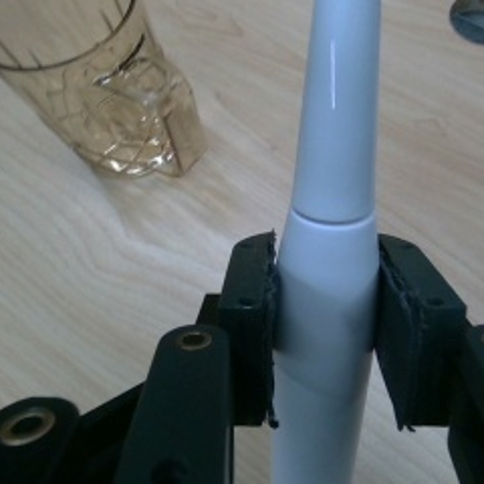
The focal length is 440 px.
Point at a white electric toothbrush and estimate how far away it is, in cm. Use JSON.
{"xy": [329, 247], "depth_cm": 8.2}
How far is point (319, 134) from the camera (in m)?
0.077
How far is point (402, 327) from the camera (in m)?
0.079
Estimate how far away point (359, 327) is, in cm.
9.0
